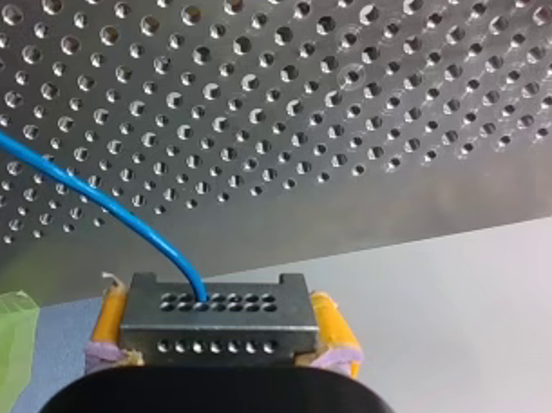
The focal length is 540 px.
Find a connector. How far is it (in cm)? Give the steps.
Pixel: (207, 312)
Edges: (122, 319), (315, 319)
Size in pixels = 315 - 122 = 193 px
Real size: about 4.1 cm
Depth = focal length * real size / size in pixels = 540 * 4.1 / 193 = 11.5 cm
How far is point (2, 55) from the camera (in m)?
0.27
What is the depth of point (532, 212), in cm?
34.1
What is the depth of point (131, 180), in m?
0.32
